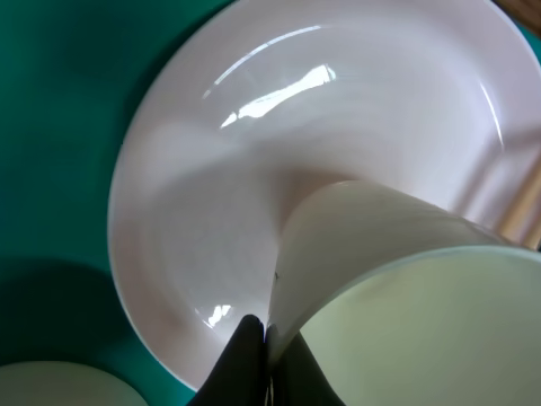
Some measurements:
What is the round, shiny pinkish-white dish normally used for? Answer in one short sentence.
It is normally used for serving or holding food.

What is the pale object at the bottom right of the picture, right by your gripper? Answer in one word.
Cup

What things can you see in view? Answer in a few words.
Pinkish-white plate, pale cup, wooden sticks, pale rounded object, green surface

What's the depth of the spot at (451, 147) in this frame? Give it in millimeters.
163

